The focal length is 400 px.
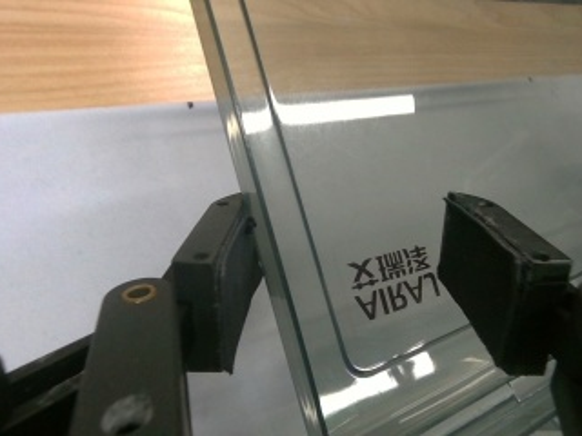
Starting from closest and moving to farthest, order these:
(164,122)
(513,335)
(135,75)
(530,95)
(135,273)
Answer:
1. (513,335)
2. (135,273)
3. (164,122)
4. (135,75)
5. (530,95)

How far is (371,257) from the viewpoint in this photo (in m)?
0.133

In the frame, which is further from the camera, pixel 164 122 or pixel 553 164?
pixel 553 164

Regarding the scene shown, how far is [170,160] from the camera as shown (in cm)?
13.9

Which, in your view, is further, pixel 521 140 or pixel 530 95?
pixel 530 95

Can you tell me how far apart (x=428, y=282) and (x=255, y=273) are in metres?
0.065

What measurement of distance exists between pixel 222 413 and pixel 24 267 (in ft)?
0.222

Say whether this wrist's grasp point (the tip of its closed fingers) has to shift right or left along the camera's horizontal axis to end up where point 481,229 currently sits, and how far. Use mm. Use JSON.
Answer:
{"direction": "right", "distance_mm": 24}

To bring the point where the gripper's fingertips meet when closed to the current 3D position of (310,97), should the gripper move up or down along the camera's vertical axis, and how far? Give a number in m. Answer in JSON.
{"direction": "up", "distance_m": 0.054}

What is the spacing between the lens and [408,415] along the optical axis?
0.334 feet

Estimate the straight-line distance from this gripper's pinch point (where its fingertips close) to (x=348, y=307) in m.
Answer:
0.025

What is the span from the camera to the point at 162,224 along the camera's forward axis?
128 mm

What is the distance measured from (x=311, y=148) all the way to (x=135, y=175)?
6.4 centimetres

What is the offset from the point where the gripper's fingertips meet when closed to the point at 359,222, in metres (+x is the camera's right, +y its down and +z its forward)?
(0.009, 0.000, 0.029)

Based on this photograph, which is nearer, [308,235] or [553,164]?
[308,235]

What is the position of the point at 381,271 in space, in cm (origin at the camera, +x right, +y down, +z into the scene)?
(3.0, 1.8, 13.0)

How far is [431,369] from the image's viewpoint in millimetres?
113

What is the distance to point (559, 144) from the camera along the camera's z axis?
0.200 m

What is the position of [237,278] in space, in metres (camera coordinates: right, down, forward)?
(-0.011, 0.013, 0.084)

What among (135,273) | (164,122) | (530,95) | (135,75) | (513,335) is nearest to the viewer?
(513,335)

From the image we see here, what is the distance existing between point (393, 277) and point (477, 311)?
0.047 meters

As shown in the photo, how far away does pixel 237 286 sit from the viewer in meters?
0.084

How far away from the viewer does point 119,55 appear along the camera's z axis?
0.182 metres

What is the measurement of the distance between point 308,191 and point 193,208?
3.9cm

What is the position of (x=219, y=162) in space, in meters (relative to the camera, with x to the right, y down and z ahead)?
(-0.025, -0.020, 0.140)

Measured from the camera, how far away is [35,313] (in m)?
0.107

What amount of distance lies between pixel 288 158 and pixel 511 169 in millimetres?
113
